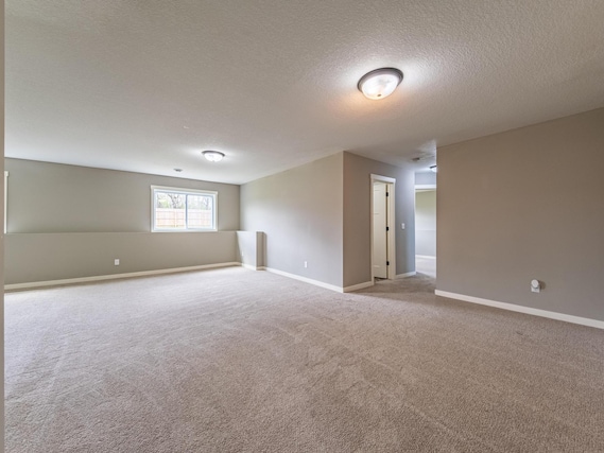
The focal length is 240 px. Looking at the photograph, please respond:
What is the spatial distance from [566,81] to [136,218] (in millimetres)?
7374

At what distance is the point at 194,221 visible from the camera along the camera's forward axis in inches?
267

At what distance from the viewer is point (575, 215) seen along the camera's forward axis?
287cm

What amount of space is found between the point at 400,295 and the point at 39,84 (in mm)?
5020

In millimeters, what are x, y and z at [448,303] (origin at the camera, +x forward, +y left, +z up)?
(3567, -2116, -1120)

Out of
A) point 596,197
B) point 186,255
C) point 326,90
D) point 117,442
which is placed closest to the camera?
point 117,442

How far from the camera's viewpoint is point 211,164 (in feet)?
16.7

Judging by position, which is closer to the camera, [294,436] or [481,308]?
[294,436]

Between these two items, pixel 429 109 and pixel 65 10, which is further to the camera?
pixel 429 109

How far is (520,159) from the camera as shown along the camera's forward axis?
10.6 feet

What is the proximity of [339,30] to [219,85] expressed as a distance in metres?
1.18

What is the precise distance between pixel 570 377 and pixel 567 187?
2196 millimetres

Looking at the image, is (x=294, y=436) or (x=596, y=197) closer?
(x=294, y=436)

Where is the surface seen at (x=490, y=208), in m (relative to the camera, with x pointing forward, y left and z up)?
(3.50, -2.67, 0.26)

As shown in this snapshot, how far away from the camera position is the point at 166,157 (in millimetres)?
4560

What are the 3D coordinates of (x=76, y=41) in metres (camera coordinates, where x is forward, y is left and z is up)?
(1.68, 1.58, 1.29)

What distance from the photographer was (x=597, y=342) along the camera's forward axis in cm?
242

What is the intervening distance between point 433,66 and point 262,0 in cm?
141

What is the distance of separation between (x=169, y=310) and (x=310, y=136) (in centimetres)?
311

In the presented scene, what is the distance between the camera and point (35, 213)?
4.67 m

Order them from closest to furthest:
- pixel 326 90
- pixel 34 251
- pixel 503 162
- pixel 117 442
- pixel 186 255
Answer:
1. pixel 117 442
2. pixel 326 90
3. pixel 503 162
4. pixel 34 251
5. pixel 186 255

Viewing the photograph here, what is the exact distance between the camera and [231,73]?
80.9 inches

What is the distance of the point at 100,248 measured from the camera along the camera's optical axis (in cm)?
517
